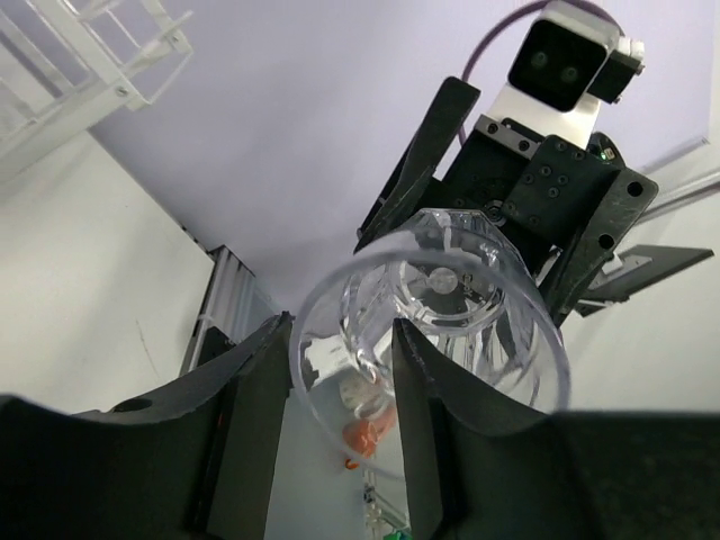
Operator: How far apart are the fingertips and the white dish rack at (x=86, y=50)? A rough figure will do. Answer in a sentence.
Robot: Distance from the claw tips to the white dish rack at (x=86, y=50) is estimated at 0.28 m.
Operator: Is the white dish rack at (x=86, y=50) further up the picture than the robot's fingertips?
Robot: Yes.
